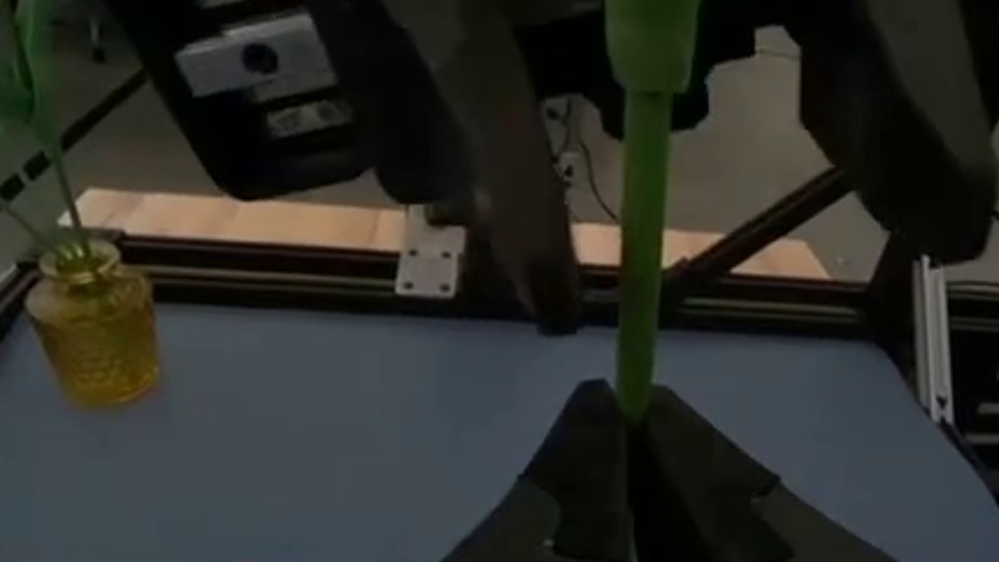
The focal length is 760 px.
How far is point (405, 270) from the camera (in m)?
0.657
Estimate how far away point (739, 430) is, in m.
0.573
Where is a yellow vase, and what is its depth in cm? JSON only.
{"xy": [91, 312], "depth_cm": 47.6}
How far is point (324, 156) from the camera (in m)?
0.159
